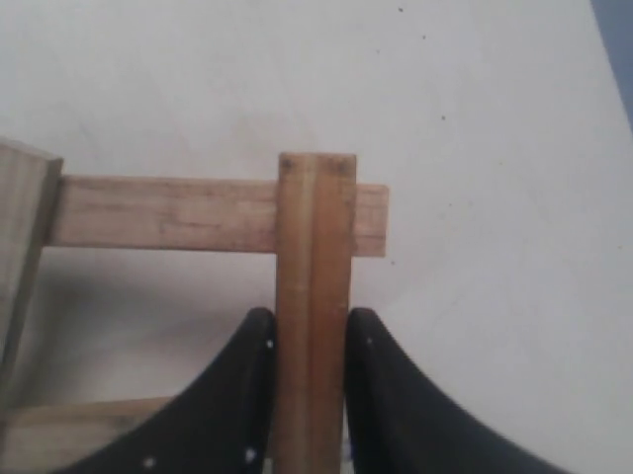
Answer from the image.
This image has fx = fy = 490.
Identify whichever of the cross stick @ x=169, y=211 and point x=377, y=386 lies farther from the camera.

The cross stick @ x=169, y=211 is farther.

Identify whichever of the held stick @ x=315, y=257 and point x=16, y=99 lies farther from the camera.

Point x=16, y=99 is farther.

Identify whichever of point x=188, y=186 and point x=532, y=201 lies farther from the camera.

Point x=532, y=201 is farther.

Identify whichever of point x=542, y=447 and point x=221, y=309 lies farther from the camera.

Point x=542, y=447 is farther.

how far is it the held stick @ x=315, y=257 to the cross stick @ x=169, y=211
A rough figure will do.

Roughly 3 cm in a straight line.

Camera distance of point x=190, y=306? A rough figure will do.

Close to 17 cm.

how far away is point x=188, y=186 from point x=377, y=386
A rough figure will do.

It's about 6 cm.

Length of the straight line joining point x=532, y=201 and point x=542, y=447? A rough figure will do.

Straight line: 10 cm.

